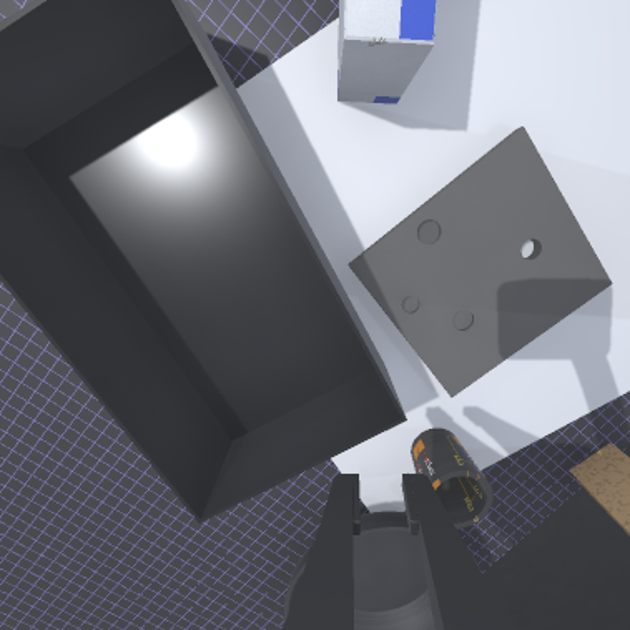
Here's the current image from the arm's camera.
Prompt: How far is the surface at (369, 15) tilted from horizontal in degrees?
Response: 0

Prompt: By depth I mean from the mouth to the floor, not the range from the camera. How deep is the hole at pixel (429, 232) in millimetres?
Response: 4

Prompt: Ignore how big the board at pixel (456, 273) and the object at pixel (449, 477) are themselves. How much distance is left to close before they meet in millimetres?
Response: 25

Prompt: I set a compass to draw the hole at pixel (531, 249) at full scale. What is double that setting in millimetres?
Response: 12

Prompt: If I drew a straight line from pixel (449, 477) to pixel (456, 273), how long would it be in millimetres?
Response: 113

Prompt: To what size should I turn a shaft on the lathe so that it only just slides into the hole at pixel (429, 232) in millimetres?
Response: 13

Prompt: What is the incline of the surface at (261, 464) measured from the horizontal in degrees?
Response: 90

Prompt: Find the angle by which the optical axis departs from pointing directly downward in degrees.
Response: 14

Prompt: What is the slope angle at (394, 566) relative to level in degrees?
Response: 0

